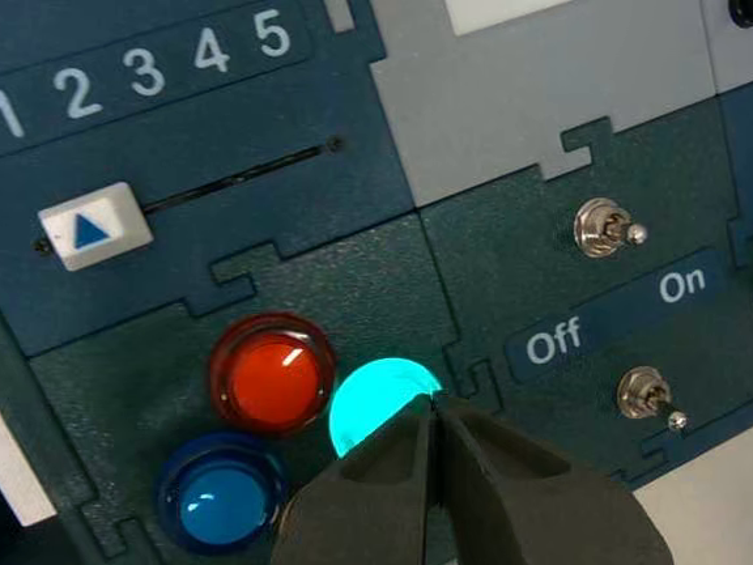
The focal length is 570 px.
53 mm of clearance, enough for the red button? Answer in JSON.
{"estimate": true}
